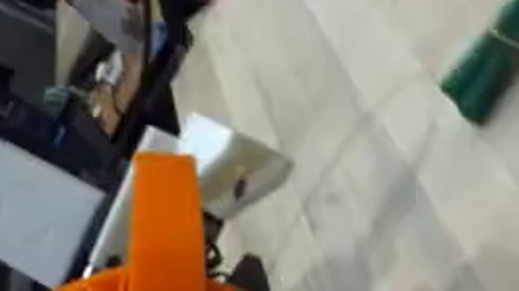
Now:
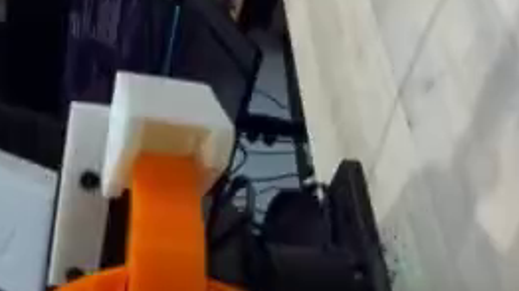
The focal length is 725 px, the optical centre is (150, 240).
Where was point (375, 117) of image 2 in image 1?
[278, 224]
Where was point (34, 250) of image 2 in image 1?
[69, 247]
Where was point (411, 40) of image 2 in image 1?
[316, 168]
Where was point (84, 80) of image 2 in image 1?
out of view
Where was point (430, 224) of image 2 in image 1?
out of view
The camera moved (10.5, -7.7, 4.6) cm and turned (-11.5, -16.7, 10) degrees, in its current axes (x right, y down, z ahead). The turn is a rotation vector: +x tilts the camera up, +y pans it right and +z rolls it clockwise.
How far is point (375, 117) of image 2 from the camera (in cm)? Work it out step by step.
Same point in image 1: (278, 224)
Lens distortion: small
With the camera's turn undone = (278, 224) rotated by (11.5, 16.7, -10) degrees = (503, 20)
Shift in x = 503 - 375 = 128 px
Pixels from centre = 503 - 150 = 353 px
Depth = (focal length * move right - pixels from centre * move ahead) / shift = (725 * 10.5 - 353 * 4.6) / 128 = (7612.5 - 1623.8) / 128 = 5988.7 / 128 = 46.8 cm
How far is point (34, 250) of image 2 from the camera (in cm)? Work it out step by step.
Same point in image 1: (69, 247)
Lens distortion: small
With the camera's turn undone = (69, 247) rotated by (11.5, 16.7, -10) degrees = (272, 94)
Shift in x = 272 - 34 = 238 px
Pixels from centre = 272 - 150 = 122 px
Depth = (focal length * move right - pixels from centre * move ahead) / shift = (725 * 10.5 - 122 * 4.6) / 238 = (7612.5 - 561.2) / 238 = 7051.3 / 238 = 29.6 cm
